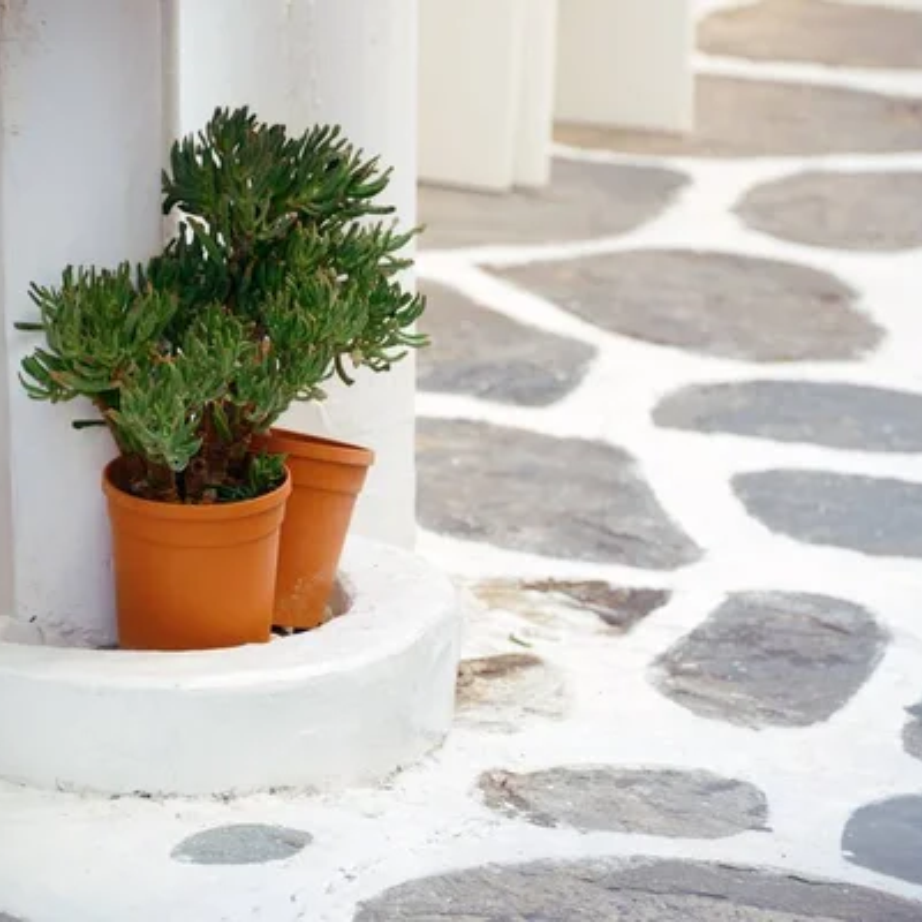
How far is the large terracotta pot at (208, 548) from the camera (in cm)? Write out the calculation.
Edge pixels: (119, 460), (120, 647)
Actual span ≈ 25.0 cm
Apparent span = √((120 - 119)² + (647 - 460)²) = 187 px
Focal length ≈ 3460 px
Depth = focal length · actual span / apparent span = 3460 · 25.0 / 187 = 462.6 cm
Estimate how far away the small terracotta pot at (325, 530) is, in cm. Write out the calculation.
Edge pixels: (296, 431), (306, 630)
Actual span ≈ 28.3 cm
Apparent span = √((306 - 296)² + (630 - 431)²) = 199 px
Depth = focal length · actual span / apparent span = 3460 · 28.3 / 199 = 492.1 cm
